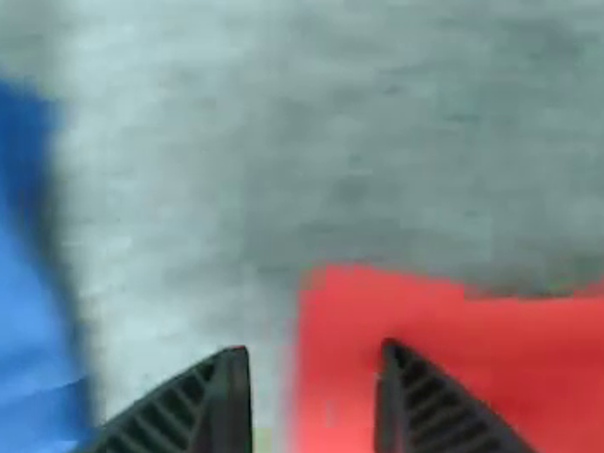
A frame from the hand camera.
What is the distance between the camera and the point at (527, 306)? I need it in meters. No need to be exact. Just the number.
0.14
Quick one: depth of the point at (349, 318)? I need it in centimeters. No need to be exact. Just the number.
14
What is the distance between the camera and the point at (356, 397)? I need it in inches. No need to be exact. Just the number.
6
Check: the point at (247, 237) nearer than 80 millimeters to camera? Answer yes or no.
no
